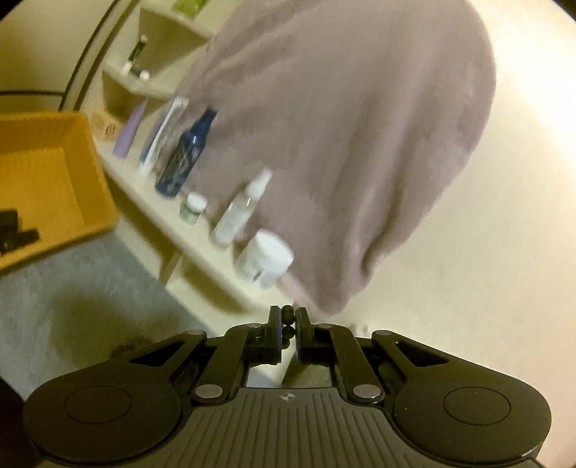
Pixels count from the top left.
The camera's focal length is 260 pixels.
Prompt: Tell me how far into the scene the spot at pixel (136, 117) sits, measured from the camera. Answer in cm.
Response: 34.6 cm

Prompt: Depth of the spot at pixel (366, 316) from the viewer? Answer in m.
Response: 0.433 m

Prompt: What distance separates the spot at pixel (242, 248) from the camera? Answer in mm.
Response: 399 mm

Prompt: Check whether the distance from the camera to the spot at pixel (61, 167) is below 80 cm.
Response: yes

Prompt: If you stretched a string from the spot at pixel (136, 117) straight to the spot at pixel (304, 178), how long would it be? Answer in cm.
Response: 28.5 cm

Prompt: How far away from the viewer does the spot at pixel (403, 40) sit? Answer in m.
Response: 0.257 m

